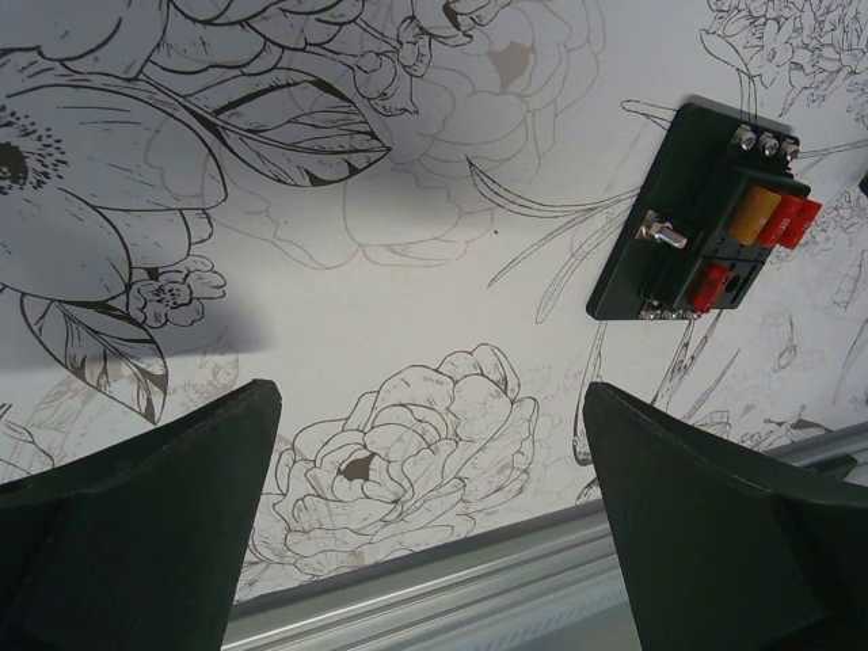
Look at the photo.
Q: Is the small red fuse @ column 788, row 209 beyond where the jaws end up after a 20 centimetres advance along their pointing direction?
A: No
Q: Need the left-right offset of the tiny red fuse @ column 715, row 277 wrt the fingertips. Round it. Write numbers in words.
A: Eleven centimetres right
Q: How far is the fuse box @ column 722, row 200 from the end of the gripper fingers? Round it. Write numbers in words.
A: Thirteen centimetres
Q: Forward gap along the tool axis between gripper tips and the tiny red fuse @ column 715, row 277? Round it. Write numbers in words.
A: Six centimetres
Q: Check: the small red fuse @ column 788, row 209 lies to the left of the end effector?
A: No
